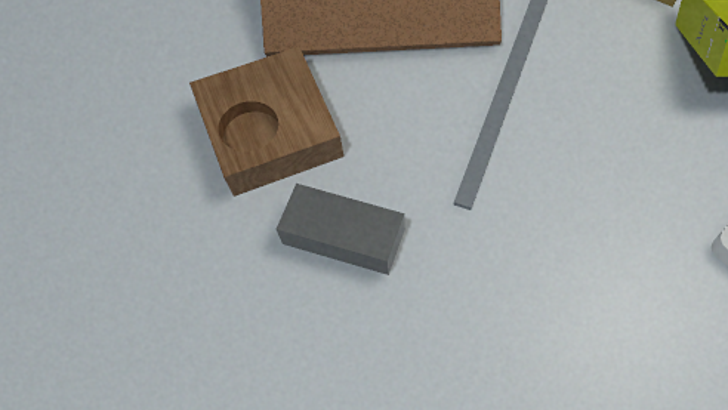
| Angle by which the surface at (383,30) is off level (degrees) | 26 degrees |
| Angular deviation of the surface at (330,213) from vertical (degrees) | 90 degrees |
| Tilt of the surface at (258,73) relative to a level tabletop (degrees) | 0 degrees |
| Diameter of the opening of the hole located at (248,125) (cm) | 3.9 centimetres |
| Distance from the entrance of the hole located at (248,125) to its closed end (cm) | 1.2 centimetres |
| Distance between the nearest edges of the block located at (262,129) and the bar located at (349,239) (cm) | 2.0 centimetres |
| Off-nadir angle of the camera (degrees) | 29 degrees |
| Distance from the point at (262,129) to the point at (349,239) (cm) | 10.6 centimetres |
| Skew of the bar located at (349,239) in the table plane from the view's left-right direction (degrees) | 19 degrees |
